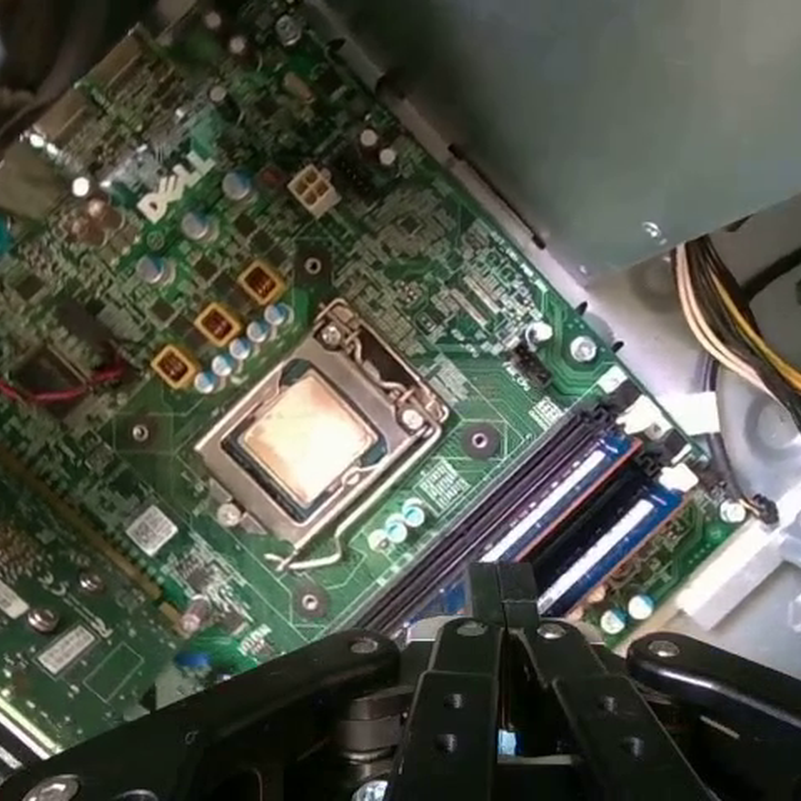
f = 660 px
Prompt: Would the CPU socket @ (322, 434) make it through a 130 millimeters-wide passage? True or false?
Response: True.

